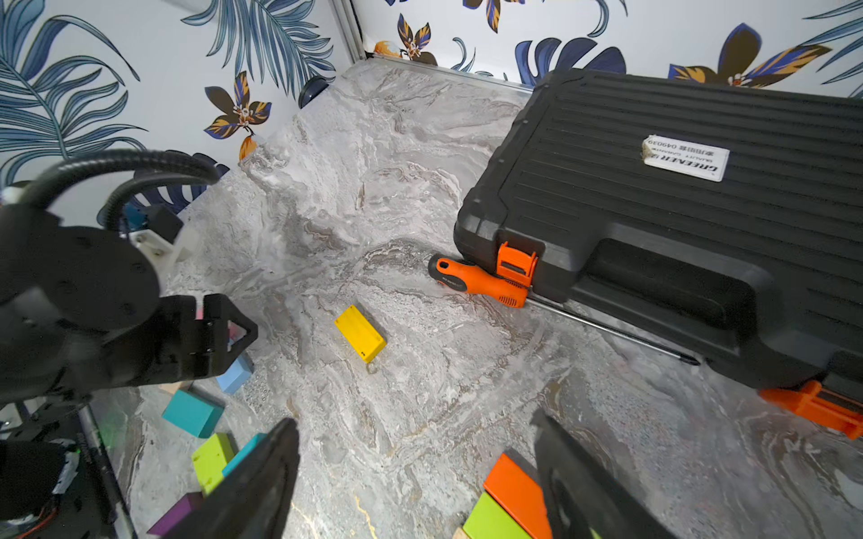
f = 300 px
- if the hand moves 1 inch straight ahead, does it still fall short of the lime green rectangular block at x=490, y=523
Return a boolean.
- True
- Work out how far left or right the teal rectangular block at x=190, y=412 is from the claw. Give it in inches. Don't use digits.
- Left ten inches
- alignment move for the lime green rectangular block at x=490, y=523? Give it in inches. Don't use digits.
- Right two inches / down seven inches
- How far must I push the gripper forward so the fingertips line up with the yellow wooden block at x=364, y=337? Give it in inches. Don't use digits.
- Eight inches
- what's the forward distance to the teal rectangular block at x=190, y=412 from the fingertips along the tool axis
Give it in inches. Don't use digits.
- Six inches
- to reach the yellow wooden block at x=364, y=337 do the jaws go right? Return a boolean.
- False
